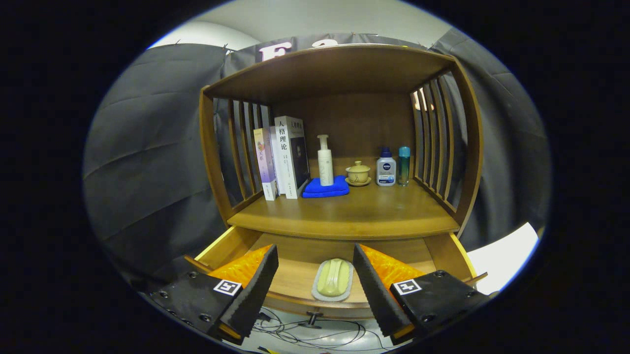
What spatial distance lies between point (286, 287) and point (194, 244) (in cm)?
76.1

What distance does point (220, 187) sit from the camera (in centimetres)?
33.5

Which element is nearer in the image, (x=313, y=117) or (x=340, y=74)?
(x=340, y=74)

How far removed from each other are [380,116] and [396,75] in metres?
0.214

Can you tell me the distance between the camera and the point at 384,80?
12.74 inches

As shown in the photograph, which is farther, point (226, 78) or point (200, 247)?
point (200, 247)

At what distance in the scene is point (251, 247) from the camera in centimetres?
39.3

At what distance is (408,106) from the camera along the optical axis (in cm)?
43.8

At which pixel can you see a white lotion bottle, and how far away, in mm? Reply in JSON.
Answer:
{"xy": [386, 168], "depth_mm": 463}

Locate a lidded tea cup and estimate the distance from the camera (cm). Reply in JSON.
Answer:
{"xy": [358, 173], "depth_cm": 48.7}

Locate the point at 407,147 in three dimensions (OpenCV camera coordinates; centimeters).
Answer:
(26.9, -12.3, 42.1)

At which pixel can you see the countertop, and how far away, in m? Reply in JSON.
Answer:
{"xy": [354, 214], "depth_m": 0.342}

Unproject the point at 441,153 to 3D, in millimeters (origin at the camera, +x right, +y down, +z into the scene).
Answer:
(291, -82, 291)

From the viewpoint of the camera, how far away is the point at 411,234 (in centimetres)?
24.1

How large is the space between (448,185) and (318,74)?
42.2cm

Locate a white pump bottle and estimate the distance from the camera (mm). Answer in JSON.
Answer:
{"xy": [325, 162], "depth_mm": 489}

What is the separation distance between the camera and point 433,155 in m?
0.346

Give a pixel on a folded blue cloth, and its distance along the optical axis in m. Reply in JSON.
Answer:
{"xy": [326, 188], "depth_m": 0.456}

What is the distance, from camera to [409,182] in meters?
0.492

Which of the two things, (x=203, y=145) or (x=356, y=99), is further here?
(x=356, y=99)

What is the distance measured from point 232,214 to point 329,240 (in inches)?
10.69

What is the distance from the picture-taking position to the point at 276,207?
41.1 centimetres

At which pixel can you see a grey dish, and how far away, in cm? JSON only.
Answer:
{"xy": [333, 279], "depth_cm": 24.3}
